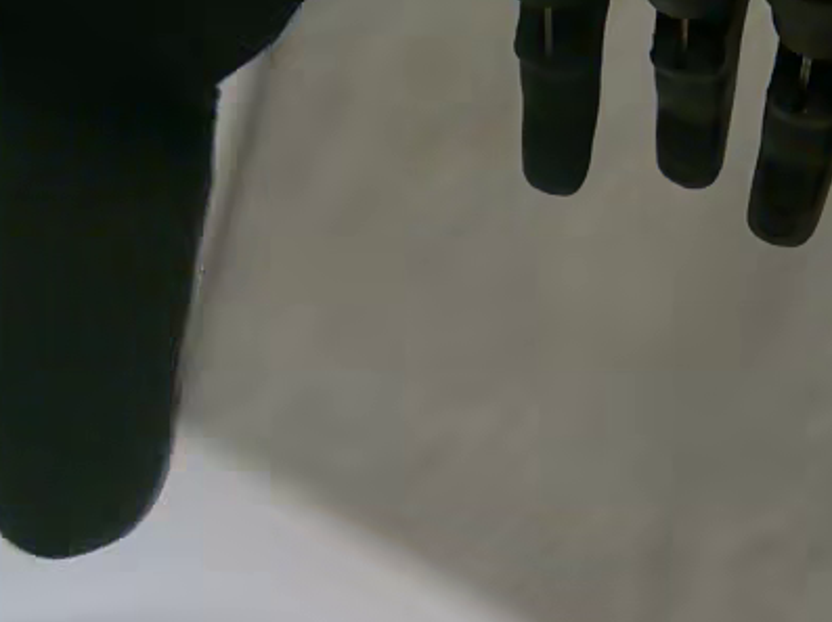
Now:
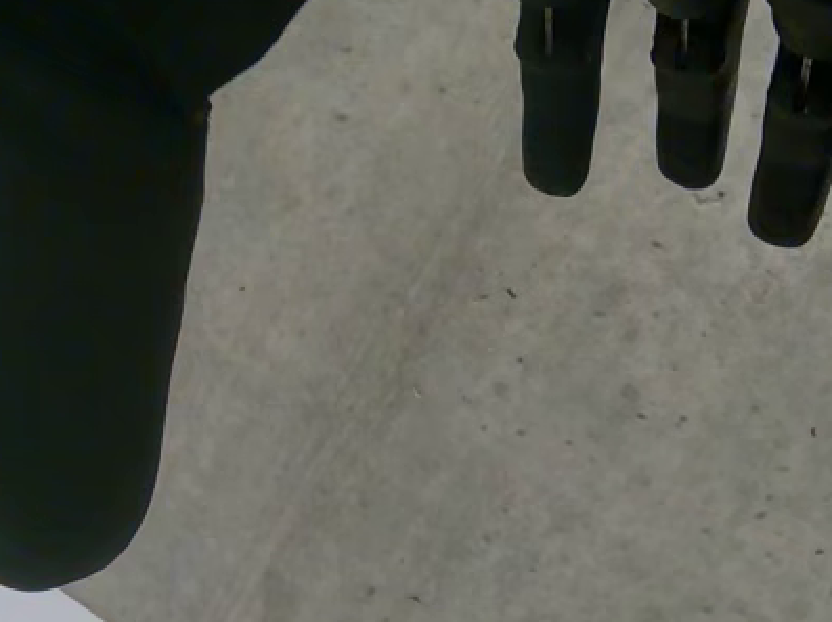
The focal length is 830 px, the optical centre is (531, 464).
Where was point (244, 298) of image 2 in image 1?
[606, 236]
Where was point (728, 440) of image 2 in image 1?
out of view
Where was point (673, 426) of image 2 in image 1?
out of view
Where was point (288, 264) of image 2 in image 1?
[648, 189]
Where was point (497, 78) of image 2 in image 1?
out of view
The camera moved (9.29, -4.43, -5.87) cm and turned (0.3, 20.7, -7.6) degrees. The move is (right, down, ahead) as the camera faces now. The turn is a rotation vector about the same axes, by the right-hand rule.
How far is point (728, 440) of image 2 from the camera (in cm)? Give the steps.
Same point in image 1: out of view, so can't triangulate
Depth: about 64.6 cm
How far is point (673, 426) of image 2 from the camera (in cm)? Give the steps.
Same point in image 1: out of view, so can't triangulate
Depth: about 65.3 cm
